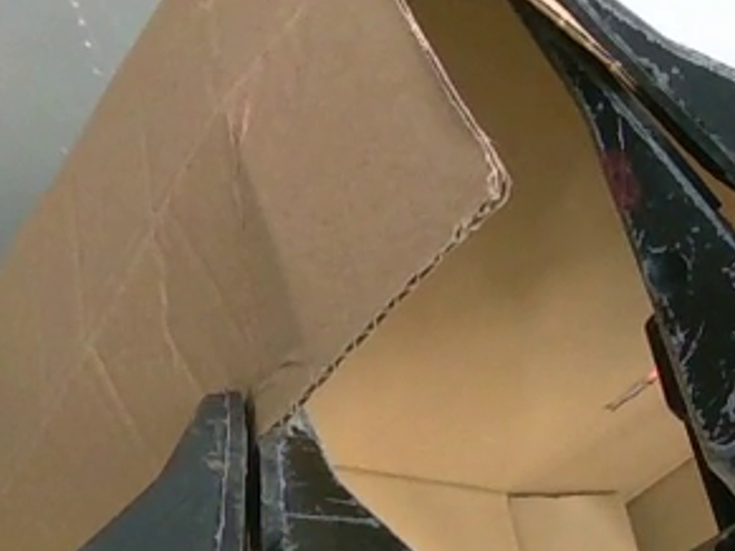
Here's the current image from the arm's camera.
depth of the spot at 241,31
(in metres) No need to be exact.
0.17 m
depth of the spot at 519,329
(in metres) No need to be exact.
0.32 m
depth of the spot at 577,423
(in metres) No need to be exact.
0.38 m
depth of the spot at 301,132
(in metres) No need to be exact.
0.15 m
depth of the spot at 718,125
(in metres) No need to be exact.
0.18 m
